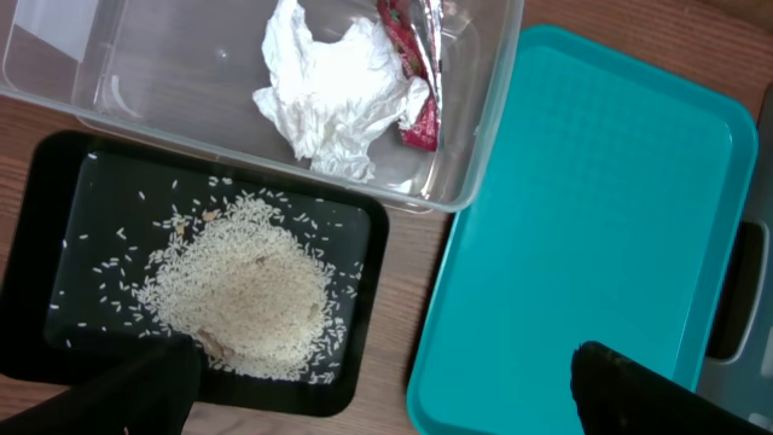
From the gripper's perspective, how far above or below its aim is the tissue near (342, 92) (cm)? Number only. Use signs: + is up.
2
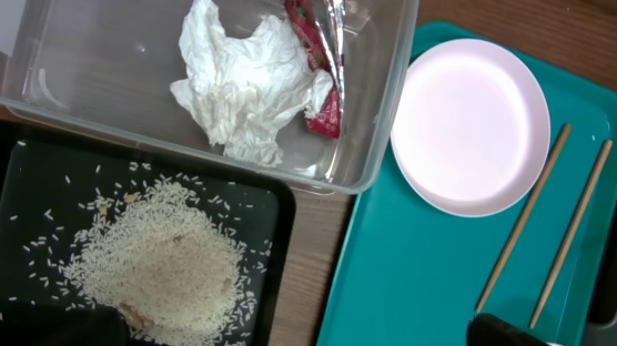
From the gripper's perspective, how far above or below its aim is the white tissue (cm)? Number only. Count up as positive.
2
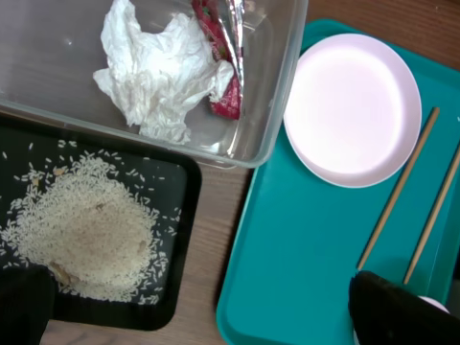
From the gripper's perspective, how far above or below its aim is the white tissue (cm)? Number only. Use signs: + is up.
2
